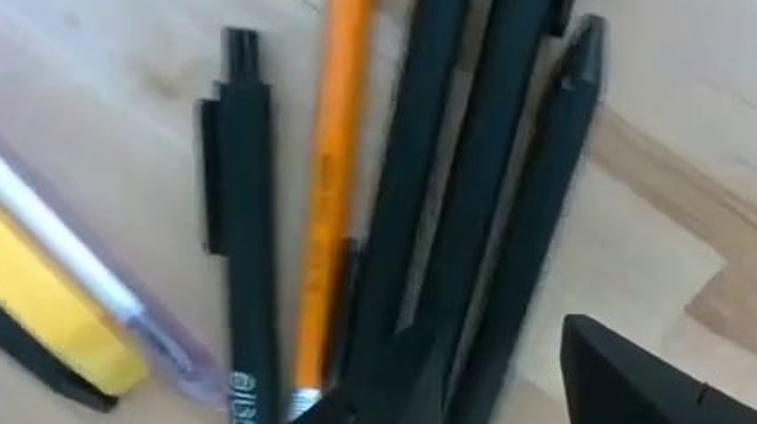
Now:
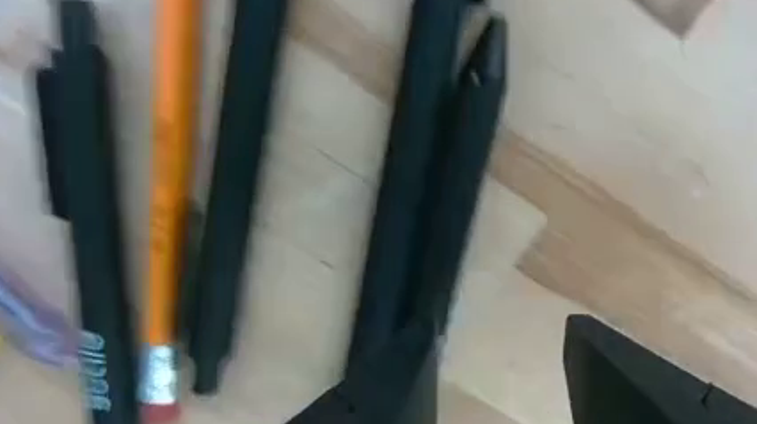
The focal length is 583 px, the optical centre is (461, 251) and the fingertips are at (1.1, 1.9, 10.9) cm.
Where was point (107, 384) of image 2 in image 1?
out of view
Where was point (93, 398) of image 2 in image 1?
out of view
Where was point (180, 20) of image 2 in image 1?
[352, 53]
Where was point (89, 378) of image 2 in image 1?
[238, 419]
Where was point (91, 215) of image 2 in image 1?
[248, 253]
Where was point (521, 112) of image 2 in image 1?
[706, 148]
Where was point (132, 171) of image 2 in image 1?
[293, 210]
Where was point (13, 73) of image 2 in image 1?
[180, 108]
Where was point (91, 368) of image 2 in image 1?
[240, 408]
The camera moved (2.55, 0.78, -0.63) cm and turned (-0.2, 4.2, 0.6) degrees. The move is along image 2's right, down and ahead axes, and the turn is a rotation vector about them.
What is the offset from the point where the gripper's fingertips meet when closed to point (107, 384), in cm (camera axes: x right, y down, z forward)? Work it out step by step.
Same point in image 1: out of view, so can't triangulate
Estimated depth ~ 12.5 cm
Right of the camera = (x - centre x) * depth / focal length = (107 - 461) * 12.5 / 583 = -7.6 cm
Down from the camera = (y - centre y) * depth / focal length = (384 - 251) * 12.5 / 583 = 2.9 cm
Offset = (right, down, depth) - fingertips = (-7.6, 2.9, 12.5) - (1.1, 1.9, 10.9) = (-8.7, 1.0, 1.6) cm
Would closing now pinch that exact spot? no
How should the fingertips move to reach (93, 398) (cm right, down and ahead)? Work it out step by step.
Same point in image 1: out of view, so can't triangulate
Estimated depth ~ 12.6 cm
Right of the camera = (x - centre x) * depth / focal length = (93 - 461) * 12.6 / 583 = -8.0 cm
Down from the camera = (y - centre y) * depth / focal length = (398 - 251) * 12.6 / 583 = 3.2 cm
Offset = (right, down, depth) - fingertips = (-8.0, 3.2, 12.6) - (1.1, 1.9, 10.9) = (-9.1, 1.3, 1.7) cm
Would closing now pinch that exact spot? no
